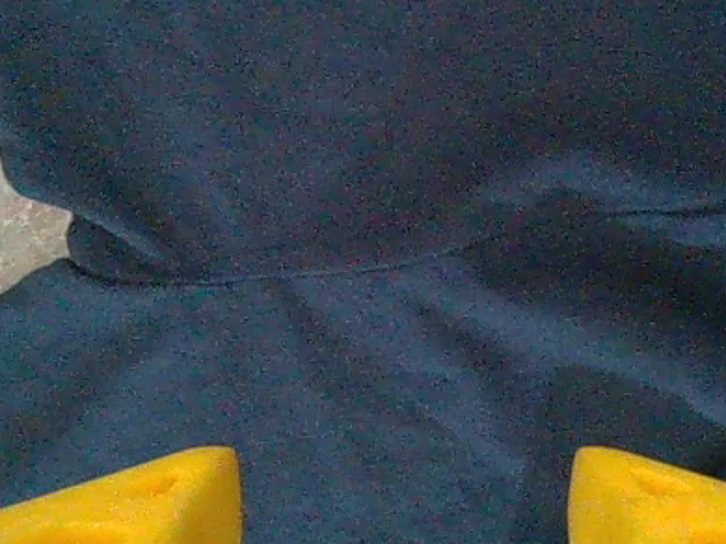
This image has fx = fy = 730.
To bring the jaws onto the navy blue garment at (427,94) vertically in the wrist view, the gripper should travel 2.0 centimeters up.
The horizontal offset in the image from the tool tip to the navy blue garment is 0.5 centimeters right.
